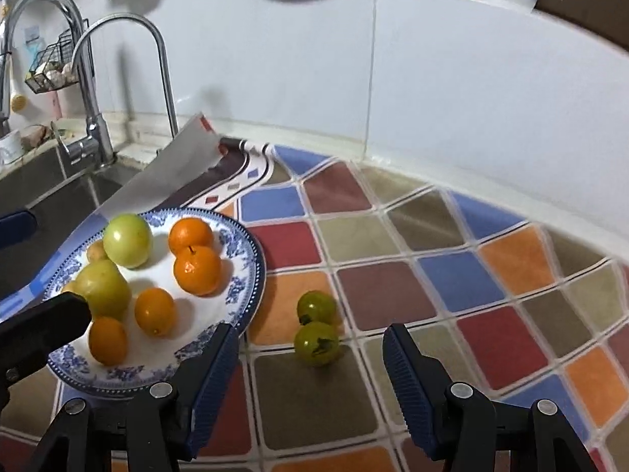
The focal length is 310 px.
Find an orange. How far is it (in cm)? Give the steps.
Pixel: (197, 265)
Opposite edges: (197, 245), (197, 295)
Size in pixels = 295 - 245 = 50 px
Physical size ~ 3.9 cm
Distance from the camera = focal length * physical size / size in pixels = 310 * 3.9 / 50 = 24.2 cm
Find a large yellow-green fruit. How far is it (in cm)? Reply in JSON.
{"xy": [102, 284], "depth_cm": 19.3}
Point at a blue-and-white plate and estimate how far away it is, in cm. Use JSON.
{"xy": [152, 359], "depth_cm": 18.7}
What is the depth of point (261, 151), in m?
0.382
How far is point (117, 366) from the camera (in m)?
0.178
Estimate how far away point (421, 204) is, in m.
0.312
